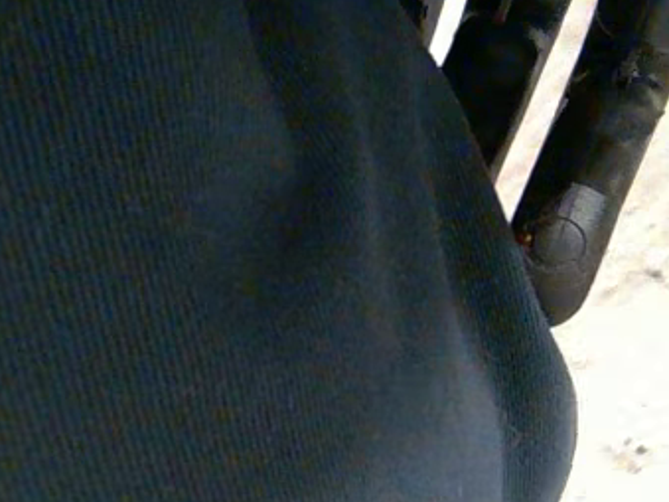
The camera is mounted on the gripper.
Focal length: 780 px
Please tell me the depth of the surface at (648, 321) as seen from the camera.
roughly 0.530 m
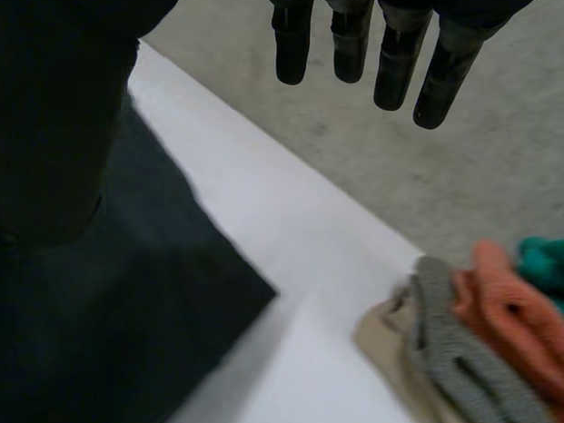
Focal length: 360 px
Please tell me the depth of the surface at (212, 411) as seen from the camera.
roughly 0.220 m
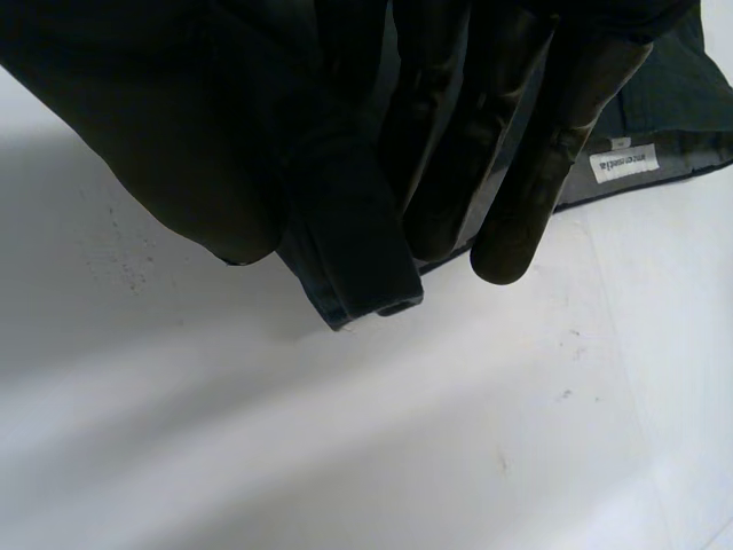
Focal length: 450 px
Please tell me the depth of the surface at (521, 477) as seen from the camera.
roughly 0.224 m
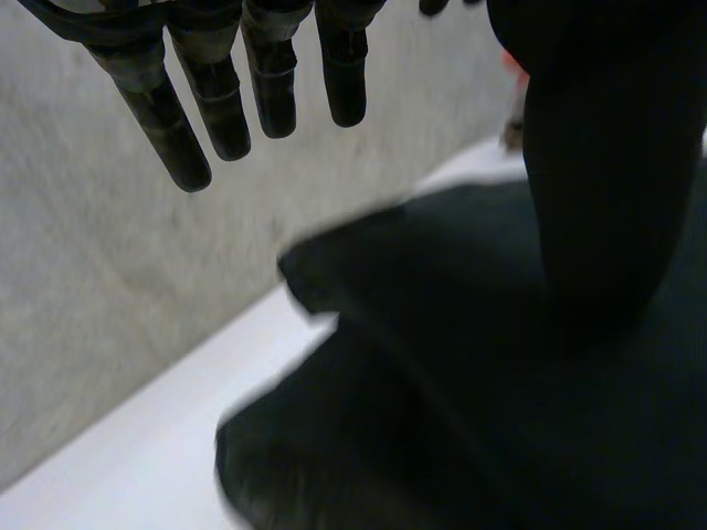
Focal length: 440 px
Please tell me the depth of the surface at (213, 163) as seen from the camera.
roughly 0.567 m
